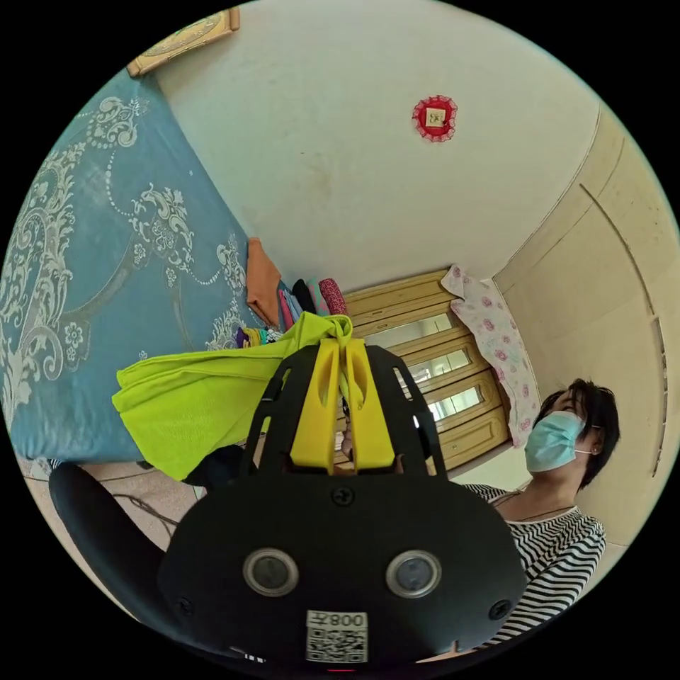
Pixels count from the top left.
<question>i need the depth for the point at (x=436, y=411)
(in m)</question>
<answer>1.83 meters</answer>
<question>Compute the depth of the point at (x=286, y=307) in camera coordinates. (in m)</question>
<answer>1.52 meters</answer>
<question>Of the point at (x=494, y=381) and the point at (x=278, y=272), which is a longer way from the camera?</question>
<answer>The point at (x=494, y=381)</answer>
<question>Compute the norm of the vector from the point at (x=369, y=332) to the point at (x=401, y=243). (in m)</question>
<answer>0.91 meters</answer>
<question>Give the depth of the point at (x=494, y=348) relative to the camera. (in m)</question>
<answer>1.72 meters</answer>
